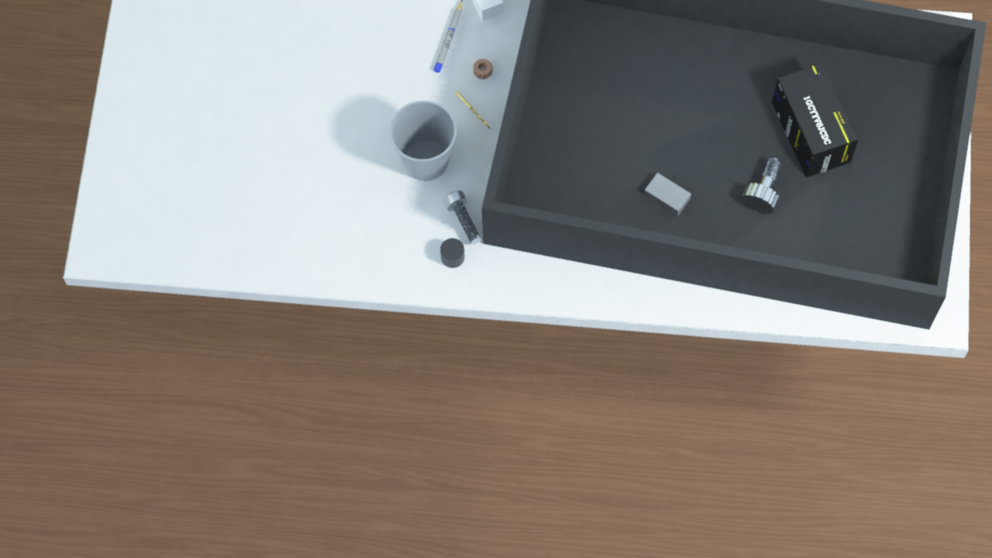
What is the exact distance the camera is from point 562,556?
3.600 meters

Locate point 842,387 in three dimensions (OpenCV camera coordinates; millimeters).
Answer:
(586, 183, 3703)

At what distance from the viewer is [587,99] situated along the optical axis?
2.997 metres

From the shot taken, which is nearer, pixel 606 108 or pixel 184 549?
pixel 606 108

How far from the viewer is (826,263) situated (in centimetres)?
290.5

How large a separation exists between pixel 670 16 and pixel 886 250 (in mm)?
449

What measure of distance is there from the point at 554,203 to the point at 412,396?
85.0cm

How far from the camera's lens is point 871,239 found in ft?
9.567

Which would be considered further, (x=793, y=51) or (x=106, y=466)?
(x=106, y=466)

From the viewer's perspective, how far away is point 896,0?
13.042ft

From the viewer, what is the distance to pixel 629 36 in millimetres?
3032

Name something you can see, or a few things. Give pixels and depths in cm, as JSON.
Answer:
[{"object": "bolt", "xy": [462, 214], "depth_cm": 291.5}, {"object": "box", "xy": [814, 120], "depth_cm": 289.9}]

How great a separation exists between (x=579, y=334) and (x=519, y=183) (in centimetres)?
83.0

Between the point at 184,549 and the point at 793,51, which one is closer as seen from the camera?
the point at 793,51

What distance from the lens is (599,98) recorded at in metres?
2.997

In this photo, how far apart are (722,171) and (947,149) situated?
30.6 cm

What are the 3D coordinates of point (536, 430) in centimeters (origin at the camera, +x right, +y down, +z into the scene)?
(6.8, 25.5, 368.0)

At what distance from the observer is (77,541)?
3618mm
